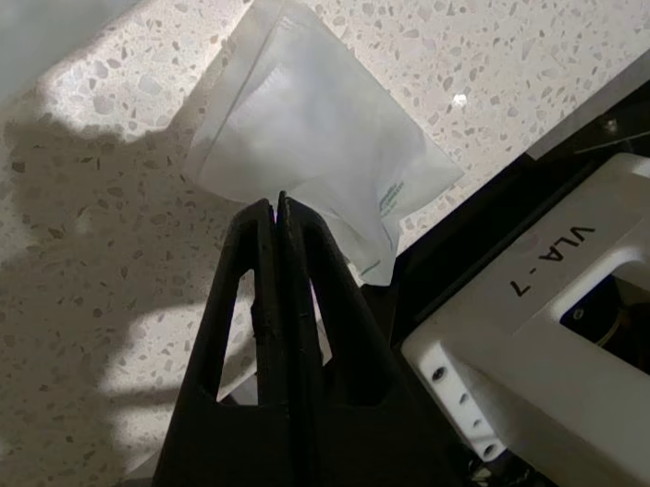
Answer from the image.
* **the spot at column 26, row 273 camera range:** 16.9cm
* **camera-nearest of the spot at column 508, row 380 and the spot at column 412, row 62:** the spot at column 412, row 62
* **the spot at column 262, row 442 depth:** 7.8cm
